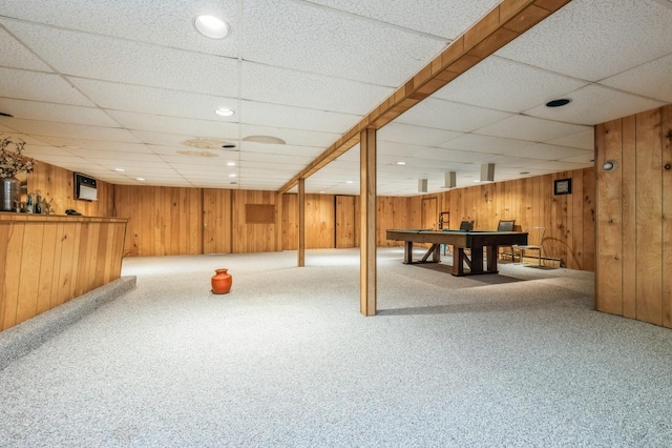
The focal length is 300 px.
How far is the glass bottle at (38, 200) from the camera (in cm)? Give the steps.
Endpoints: (37, 190), (37, 214)
Actual span ≈ 28.1 cm
Apparent span = 214 − 190 = 24 px
Distance from the camera = focal length × actual span / apparent span = 300 × 28.1 / 24 = 351.2 cm
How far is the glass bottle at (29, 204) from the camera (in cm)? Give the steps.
Endpoints: (29, 193), (29, 213)
Actual span ≈ 21.3 cm
Apparent span = 213 − 193 = 20 px
Distance from the camera = focal length × actual span / apparent span = 300 × 21.3 / 20 = 319.5 cm
